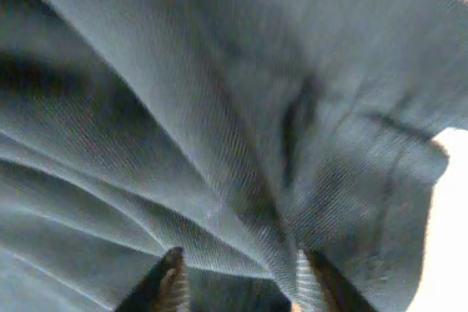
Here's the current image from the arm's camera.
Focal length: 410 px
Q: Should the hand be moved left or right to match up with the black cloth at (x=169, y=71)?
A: I'm going with left.
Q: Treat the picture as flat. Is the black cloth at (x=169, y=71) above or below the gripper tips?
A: The black cloth at (x=169, y=71) appears above the gripper tips in the picture.
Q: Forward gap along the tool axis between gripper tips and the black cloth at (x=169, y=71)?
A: 3 centimeters from the fingertips.
